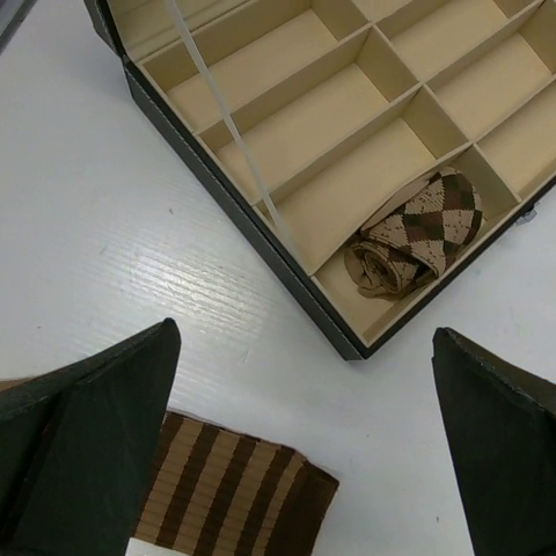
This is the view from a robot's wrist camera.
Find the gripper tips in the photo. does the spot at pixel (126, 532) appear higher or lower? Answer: In the photo, the spot at pixel (126, 532) appears lower than the gripper tips.
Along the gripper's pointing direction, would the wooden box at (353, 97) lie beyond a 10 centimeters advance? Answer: Yes
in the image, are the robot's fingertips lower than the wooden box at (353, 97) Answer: Yes.
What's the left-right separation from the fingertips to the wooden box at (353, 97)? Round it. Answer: 3 centimeters to the right to line up with the wooden box at (353, 97).
